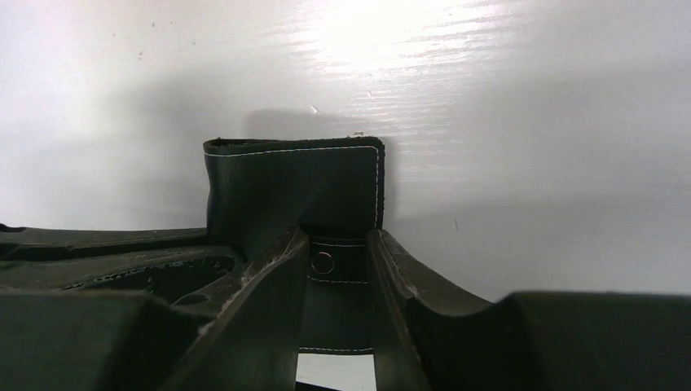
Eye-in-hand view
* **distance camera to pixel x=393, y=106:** 144 mm
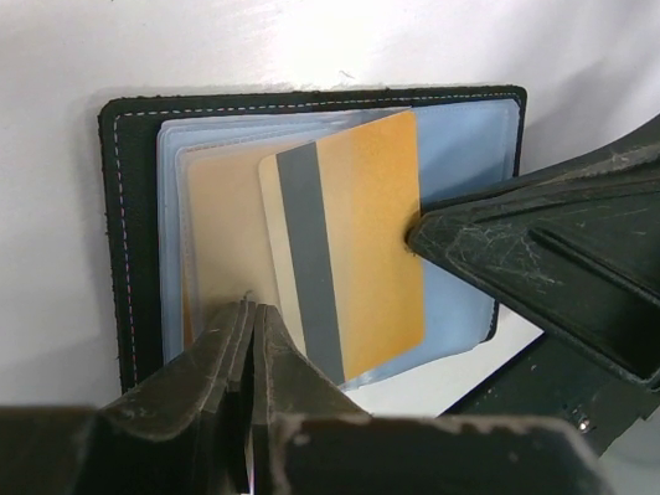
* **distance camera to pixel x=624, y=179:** 158 mm
